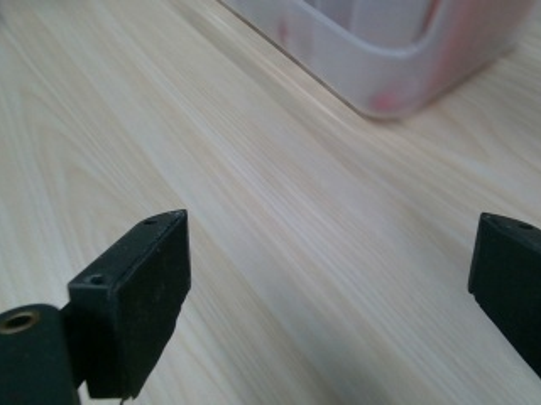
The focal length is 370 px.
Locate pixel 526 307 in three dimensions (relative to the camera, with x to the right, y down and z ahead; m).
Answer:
(0.054, 0.022, 0.074)

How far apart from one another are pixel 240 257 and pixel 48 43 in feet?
0.77

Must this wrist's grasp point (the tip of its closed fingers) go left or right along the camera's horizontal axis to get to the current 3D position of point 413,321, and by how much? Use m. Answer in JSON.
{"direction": "right", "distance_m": 0.041}

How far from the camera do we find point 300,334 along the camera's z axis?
0.15 meters

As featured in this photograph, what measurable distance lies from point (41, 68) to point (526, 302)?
0.30 metres

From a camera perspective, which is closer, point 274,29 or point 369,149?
point 369,149

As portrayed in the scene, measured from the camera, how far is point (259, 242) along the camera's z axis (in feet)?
0.56

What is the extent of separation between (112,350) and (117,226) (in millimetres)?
129

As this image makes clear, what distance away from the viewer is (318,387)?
0.14 meters

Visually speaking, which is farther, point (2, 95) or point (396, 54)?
point (2, 95)

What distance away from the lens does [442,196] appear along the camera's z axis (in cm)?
17.3

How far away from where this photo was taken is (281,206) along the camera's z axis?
18.0cm

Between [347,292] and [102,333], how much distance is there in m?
0.11

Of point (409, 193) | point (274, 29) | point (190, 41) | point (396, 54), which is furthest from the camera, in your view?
point (190, 41)

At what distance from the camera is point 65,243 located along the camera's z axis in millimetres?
183

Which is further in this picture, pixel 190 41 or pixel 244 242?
pixel 190 41

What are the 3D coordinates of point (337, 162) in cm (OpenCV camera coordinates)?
(3.5, -2.1, 19.0)

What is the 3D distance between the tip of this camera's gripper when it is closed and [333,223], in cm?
6.2

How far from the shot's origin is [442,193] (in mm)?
174

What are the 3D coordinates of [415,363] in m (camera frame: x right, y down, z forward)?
(0.055, 0.062, 0.136)

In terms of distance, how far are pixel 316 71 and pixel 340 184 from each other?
0.254ft

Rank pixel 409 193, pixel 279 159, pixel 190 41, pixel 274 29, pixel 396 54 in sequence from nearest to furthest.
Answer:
1. pixel 396 54
2. pixel 409 193
3. pixel 279 159
4. pixel 274 29
5. pixel 190 41

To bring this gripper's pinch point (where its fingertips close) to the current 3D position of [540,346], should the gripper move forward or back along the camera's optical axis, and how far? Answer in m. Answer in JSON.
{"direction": "back", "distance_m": 0.041}

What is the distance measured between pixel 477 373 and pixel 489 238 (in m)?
0.08

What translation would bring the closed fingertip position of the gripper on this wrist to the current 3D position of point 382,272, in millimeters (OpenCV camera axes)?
(33, 24, 45)

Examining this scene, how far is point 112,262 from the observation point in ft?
0.23

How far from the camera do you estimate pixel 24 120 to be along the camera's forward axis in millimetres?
235
